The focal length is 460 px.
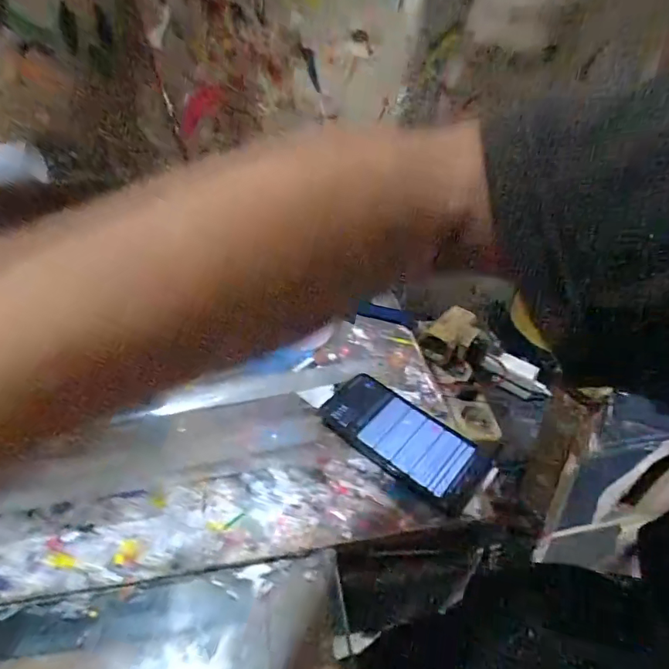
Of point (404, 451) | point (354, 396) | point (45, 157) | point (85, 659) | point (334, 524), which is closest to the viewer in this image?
point (85, 659)

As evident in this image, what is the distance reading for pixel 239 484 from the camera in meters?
0.409

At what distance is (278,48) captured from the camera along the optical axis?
49.8 cm

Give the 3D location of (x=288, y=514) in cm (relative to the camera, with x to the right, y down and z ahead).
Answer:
(-3.8, 14.9, 39.2)

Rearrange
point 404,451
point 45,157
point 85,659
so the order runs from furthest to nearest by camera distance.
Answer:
point 45,157 → point 404,451 → point 85,659

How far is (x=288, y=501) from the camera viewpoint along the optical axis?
400mm

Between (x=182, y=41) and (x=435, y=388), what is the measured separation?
459 millimetres

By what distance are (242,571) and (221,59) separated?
0.504 meters

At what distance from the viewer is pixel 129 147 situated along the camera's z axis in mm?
538

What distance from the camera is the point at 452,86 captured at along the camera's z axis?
0.540 meters

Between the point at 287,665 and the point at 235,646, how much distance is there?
38mm

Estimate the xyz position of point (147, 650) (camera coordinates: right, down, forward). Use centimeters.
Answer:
(-12.6, 21.2, 32.4)

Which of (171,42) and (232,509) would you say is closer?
(232,509)

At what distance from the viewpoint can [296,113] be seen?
541 millimetres

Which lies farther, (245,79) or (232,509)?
(245,79)

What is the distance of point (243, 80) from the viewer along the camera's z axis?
0.512 metres

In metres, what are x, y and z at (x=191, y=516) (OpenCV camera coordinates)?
(-0.116, 0.148, 0.388)

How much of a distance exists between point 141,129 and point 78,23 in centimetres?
11.1

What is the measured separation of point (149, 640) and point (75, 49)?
0.542 meters

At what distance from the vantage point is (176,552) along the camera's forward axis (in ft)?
1.201

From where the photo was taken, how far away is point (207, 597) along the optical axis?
1.143ft

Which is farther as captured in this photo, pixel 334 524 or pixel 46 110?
pixel 46 110

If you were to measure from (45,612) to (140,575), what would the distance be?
6.2 cm
